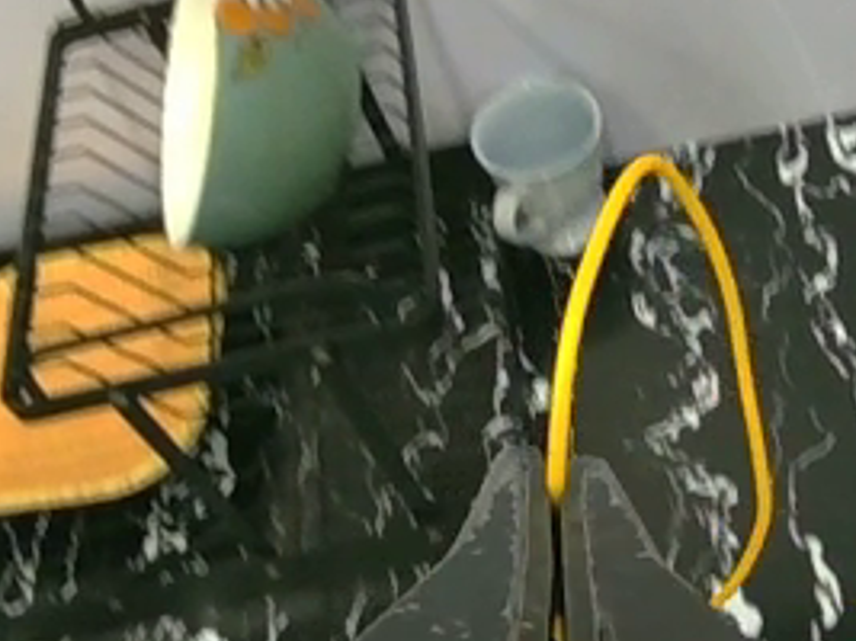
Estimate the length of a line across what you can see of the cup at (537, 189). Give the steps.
Actual span ≈ 11.0 cm
Endpoints: (537, 81), (537, 248)
Span in the image = 248 − 81 = 167 px
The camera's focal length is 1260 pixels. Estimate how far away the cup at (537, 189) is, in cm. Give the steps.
Depth = focal length × actual span ÷ span in the image = 1260 × 11.0 ÷ 167 = 83.0 cm
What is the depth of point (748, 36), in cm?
83.1
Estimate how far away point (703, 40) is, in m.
0.829
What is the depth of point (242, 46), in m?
0.550
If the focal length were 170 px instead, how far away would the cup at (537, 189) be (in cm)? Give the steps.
Depth = focal length × actual span ÷ span in the image = 170 × 11.0 ÷ 167 = 11.2 cm
